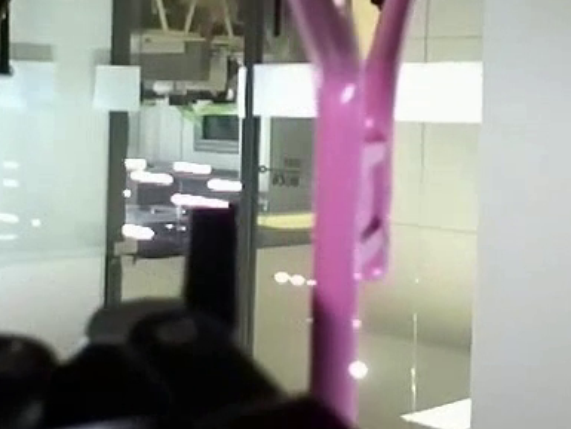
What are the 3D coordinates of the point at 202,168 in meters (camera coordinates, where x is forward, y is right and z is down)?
(4.816, -0.371, -0.207)

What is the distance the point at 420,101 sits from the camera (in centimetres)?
375.0

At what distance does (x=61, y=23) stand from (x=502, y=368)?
2810mm

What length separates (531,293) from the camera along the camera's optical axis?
245.0 cm

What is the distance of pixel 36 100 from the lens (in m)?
4.590

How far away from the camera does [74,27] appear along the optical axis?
4665 millimetres

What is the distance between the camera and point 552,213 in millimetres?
2398

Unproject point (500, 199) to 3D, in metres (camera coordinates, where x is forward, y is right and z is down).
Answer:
(2.473, 0.483, -0.036)

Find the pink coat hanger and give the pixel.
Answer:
[335,204]

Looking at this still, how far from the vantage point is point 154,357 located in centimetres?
12.0

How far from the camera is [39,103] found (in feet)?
15.102

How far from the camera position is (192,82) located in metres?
4.722
